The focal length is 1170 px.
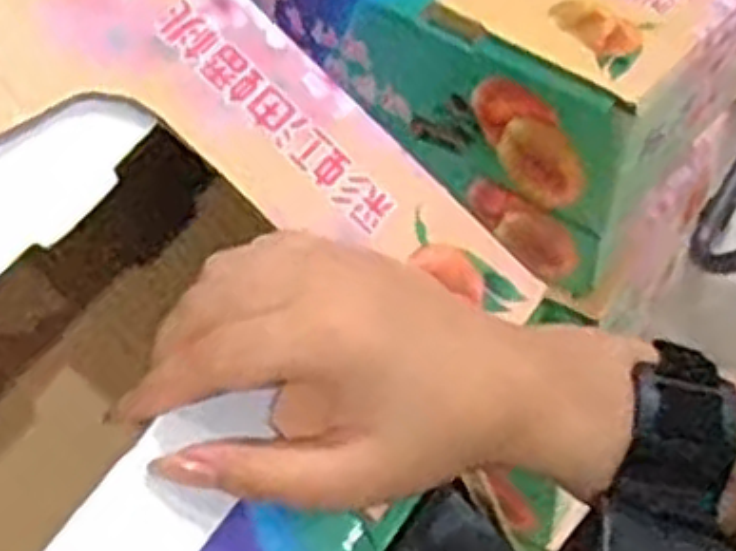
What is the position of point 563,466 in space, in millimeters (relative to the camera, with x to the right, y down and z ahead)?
(64, 62, 386)

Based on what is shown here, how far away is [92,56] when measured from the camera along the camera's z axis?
411 mm

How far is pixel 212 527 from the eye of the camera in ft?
1.255

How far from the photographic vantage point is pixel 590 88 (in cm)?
60.2

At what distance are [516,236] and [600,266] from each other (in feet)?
0.183

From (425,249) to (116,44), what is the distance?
14.0 centimetres

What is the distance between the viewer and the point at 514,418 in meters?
0.377

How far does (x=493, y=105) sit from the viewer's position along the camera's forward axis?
0.651 m

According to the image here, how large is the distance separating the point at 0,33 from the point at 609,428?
0.244 m

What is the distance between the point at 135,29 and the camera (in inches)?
16.69

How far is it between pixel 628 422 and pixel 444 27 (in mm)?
317

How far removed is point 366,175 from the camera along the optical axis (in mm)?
454

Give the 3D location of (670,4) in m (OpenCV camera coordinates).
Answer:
(0.164, -0.147, 0.641)

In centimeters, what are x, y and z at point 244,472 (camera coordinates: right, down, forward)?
(-4.0, 6.3, 37.6)

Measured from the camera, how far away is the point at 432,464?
379mm

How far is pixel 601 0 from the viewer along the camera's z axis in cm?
64.8
